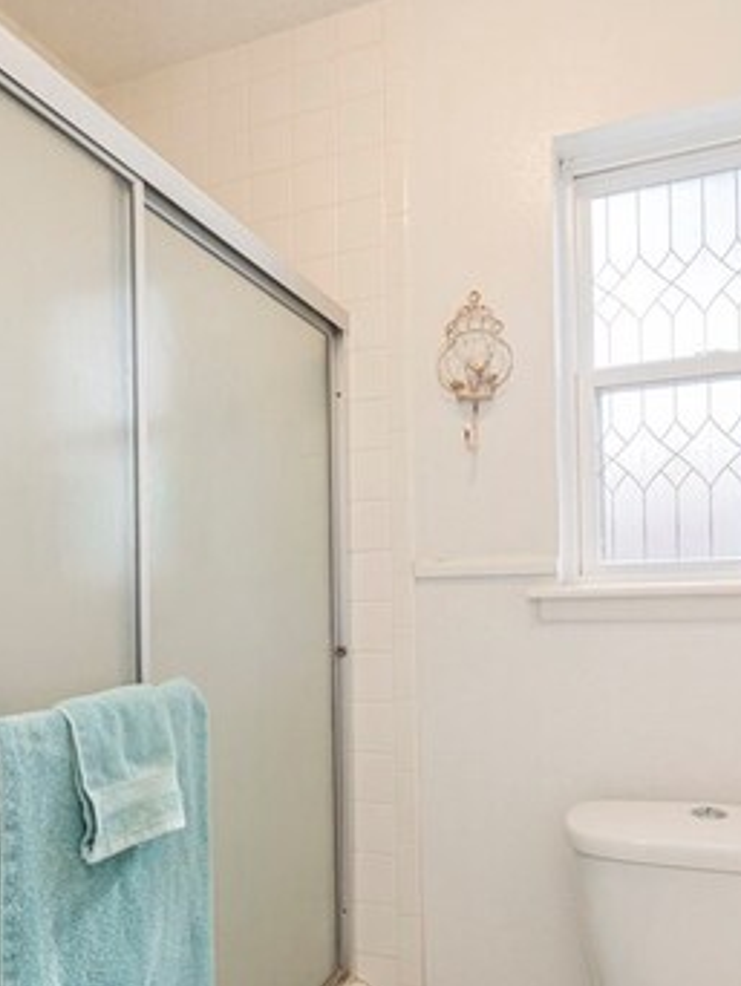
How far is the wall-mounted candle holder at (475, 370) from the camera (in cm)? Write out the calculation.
Opposite edges: (475, 290), (472, 450)
Actual span ≈ 31.3 cm
Span in the image = √((475 - 472)² + (450 - 290)²) = 160 px
Focal length ≈ 780 px
Depth = focal length · actual span / span in the image = 780 · 31.3 / 160 = 152.6 cm
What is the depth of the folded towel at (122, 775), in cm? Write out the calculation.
Opposite edges: (112, 690), (136, 849)
Actual span ≈ 17.3 cm
Span in the image = √((136 - 112)² + (849 - 690)²) = 161 px
Depth = focal length · actual span / span in the image = 780 · 17.3 / 161 = 83.8 cm
